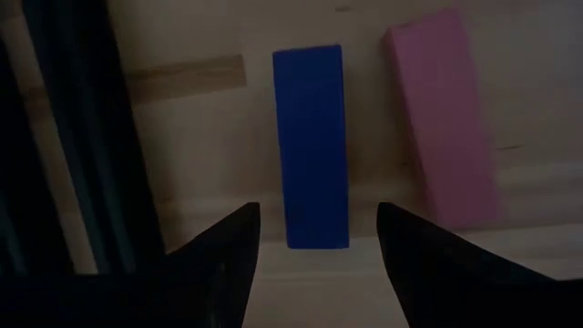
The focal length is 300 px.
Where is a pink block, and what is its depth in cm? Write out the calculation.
Position in the image: (441, 118)
Edges: (422, 18), (474, 225)
Span in the image = sqrt((474 - 422)^2 + (225 - 18)^2) = 213 px
True span: about 7.9 cm
Distance = focal length * true span / span in the image = 300 * 7.9 / 213 = 11.1 cm
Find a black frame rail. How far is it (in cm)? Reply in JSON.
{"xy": [74, 137], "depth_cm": 13.0}
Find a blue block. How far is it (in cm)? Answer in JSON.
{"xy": [311, 145], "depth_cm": 11.2}
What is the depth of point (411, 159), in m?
0.125
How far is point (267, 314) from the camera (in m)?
0.151
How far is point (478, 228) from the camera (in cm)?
12.7
